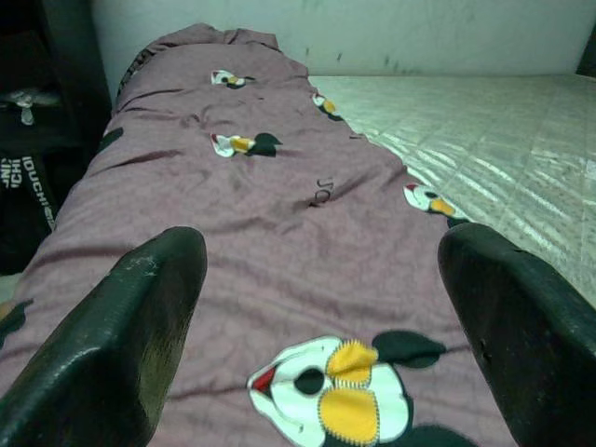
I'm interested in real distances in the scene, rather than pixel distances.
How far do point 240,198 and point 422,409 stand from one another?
1.088 feet

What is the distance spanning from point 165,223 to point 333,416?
0.284m

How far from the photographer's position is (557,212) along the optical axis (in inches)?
21.29

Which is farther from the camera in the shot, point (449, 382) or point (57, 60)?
point (57, 60)

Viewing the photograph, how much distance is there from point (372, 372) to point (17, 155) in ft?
3.180

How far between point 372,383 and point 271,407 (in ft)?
0.228

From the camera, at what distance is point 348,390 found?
252 mm

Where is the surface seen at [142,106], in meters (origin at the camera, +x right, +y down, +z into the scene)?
(-0.342, -0.251, 0.822)

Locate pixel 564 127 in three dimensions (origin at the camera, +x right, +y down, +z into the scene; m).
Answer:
(0.642, -0.229, 0.907)

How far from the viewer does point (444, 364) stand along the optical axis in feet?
0.865

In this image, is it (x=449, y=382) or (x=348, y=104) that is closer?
(x=449, y=382)

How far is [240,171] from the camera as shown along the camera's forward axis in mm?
564

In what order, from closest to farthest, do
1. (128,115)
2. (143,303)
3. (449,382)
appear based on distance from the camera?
(143,303)
(449,382)
(128,115)

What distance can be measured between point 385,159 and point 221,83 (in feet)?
1.928

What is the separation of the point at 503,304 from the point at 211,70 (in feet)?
3.575

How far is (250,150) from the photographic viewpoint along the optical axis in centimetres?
63.4

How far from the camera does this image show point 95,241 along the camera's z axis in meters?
0.393

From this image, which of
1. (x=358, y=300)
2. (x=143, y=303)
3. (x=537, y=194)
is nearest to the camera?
(x=143, y=303)

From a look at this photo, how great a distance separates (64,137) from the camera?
92.7cm

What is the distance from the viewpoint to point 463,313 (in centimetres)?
9.1

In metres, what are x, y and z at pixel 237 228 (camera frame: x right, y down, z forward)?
(-0.069, 0.007, 0.424)

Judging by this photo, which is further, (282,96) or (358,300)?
(282,96)

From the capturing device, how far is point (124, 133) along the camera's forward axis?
27.83 inches
